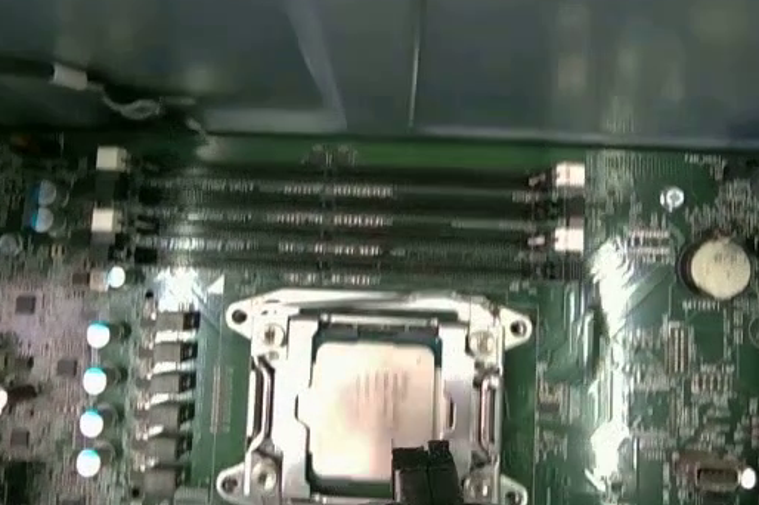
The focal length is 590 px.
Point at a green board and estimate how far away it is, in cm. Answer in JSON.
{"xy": [644, 328], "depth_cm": 19.7}
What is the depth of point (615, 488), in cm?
19.3
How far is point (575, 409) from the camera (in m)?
0.195
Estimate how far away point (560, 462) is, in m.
0.194
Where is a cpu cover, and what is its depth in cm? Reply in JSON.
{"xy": [470, 315], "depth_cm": 19.4}
